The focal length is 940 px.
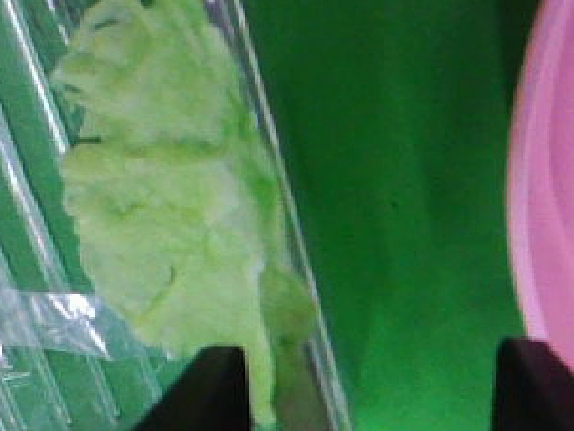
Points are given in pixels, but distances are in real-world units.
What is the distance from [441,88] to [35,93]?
0.255ft

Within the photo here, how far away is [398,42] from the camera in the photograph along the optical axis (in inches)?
6.76

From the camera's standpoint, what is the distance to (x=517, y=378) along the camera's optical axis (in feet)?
0.343

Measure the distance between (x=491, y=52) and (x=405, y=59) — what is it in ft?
0.052

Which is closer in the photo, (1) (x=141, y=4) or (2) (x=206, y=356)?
(2) (x=206, y=356)

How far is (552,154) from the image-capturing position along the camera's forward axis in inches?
6.18

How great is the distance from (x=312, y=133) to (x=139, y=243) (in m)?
0.041

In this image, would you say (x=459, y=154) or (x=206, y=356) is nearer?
(x=206, y=356)

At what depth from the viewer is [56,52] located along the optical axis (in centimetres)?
18.0

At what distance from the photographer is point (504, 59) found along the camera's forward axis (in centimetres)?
17.1

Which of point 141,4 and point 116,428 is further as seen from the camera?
point 116,428

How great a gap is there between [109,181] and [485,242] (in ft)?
0.248

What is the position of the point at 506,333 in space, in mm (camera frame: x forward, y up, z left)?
(198, -25, -47)

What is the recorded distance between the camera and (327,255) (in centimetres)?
19.3

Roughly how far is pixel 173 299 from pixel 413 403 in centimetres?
5.8

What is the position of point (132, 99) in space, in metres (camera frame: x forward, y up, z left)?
(0.170, 0.021, 0.028)

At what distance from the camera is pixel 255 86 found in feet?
0.584

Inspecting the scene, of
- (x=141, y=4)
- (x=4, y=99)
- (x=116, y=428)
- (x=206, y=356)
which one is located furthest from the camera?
(x=116, y=428)

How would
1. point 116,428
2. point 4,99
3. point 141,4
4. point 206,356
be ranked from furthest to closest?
point 116,428 → point 4,99 → point 141,4 → point 206,356

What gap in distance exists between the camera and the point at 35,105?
0.185 meters

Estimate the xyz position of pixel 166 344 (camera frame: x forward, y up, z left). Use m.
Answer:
(0.200, -0.027, 0.025)

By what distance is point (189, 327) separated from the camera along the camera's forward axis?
195mm
